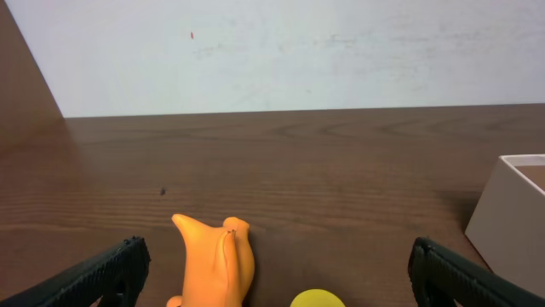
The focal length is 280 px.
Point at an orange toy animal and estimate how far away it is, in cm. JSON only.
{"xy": [218, 276], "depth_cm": 20.3}
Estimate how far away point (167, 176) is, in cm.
42.6
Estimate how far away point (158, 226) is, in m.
0.34
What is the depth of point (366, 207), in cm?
34.8
